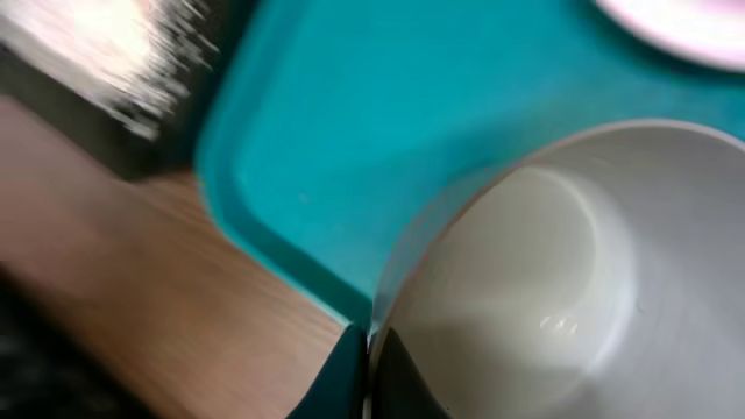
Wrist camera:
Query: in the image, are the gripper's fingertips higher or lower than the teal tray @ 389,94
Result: In the image, the gripper's fingertips appear lower than the teal tray @ 389,94.
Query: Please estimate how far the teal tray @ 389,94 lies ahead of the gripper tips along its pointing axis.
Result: About 5.1 inches along the axis.
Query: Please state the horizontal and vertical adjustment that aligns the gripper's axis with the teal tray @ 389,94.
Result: It's 0.4 inches to the right and 1.7 inches up.
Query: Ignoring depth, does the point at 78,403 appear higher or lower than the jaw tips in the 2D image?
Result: In the 2D image, the point at 78,403 appears lower than the jaw tips.
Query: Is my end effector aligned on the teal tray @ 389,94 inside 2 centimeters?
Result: nope
